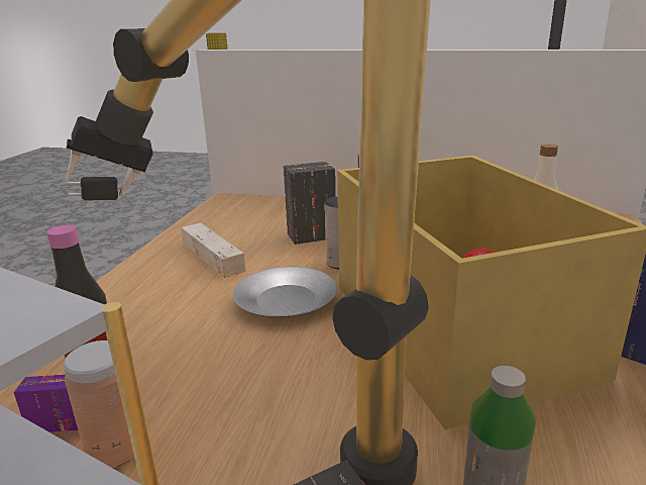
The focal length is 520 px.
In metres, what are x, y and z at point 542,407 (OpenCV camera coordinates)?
(0.276, 0.207, 0.639)

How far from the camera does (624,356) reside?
2.372ft

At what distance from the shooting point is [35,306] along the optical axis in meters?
0.306

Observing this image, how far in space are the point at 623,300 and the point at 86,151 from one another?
0.722m

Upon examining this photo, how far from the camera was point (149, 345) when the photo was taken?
79.9 centimetres

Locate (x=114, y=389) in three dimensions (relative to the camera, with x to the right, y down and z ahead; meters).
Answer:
(-0.214, 0.151, 0.545)

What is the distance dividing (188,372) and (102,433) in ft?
0.605

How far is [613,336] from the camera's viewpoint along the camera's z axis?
646 mm

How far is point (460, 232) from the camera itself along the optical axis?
0.972 m

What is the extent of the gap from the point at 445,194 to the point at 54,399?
2.214ft

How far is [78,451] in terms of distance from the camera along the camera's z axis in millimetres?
396

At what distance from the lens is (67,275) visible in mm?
617

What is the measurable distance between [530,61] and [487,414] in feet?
3.130

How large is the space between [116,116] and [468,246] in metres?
0.635

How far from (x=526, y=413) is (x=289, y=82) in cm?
105.1

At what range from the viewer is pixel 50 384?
24.45 inches

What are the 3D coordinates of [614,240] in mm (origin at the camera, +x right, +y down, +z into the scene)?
(335, -2, 582)

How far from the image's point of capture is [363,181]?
41.9 cm
